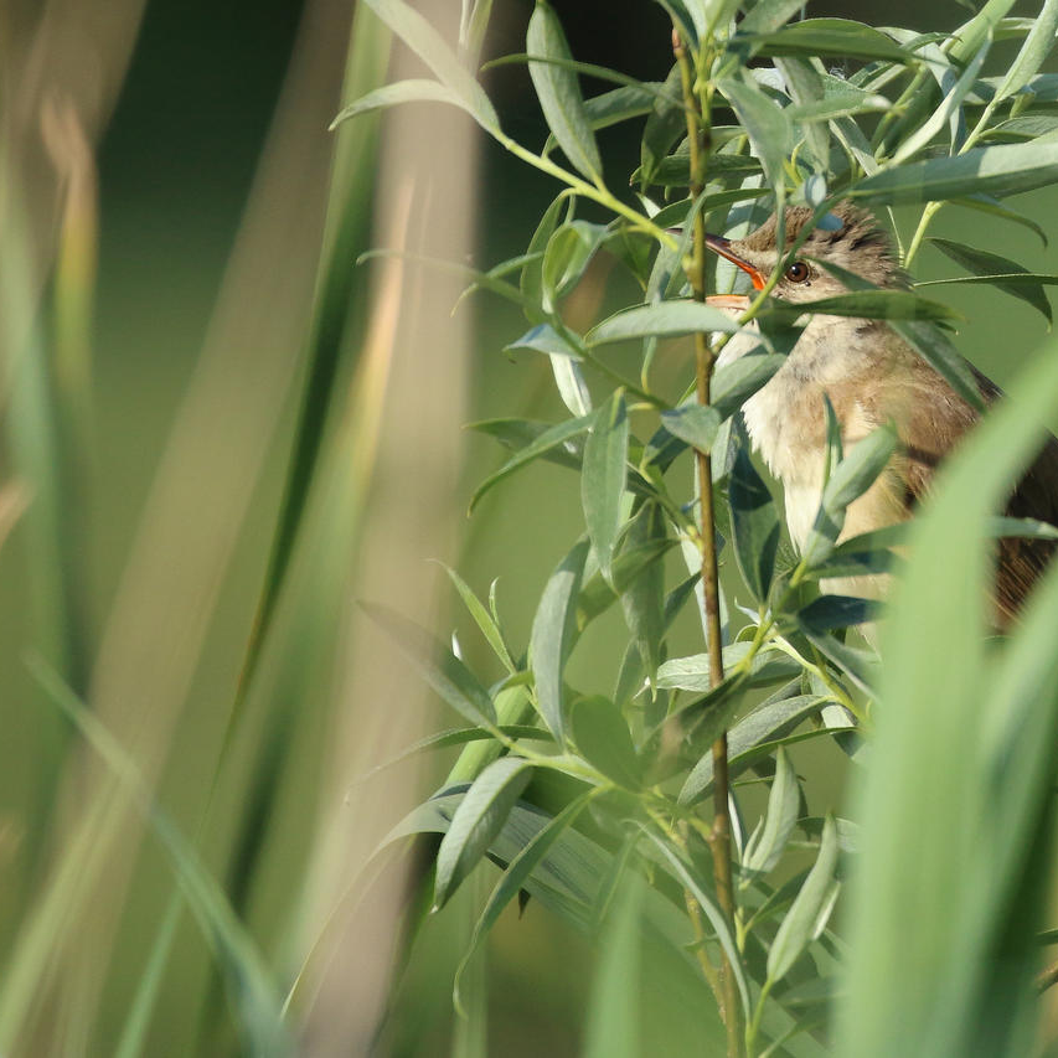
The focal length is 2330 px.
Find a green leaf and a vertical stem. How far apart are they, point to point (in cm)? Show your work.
Green leaf: at (986, 170), depth ≈ 48.4 cm
Vertical stem: at (706, 530), depth ≈ 50.0 cm
Gap across the image ≈ 9.5 cm
Depth gap = 50.0 − 48.4 = 1.6 cm
Straight-line distance = √(gap across the image² + depth gap²) = √(9.5² + 1.6²) = 9.6 cm
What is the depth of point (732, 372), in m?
0.502
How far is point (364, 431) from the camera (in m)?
0.580
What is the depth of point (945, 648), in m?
0.432
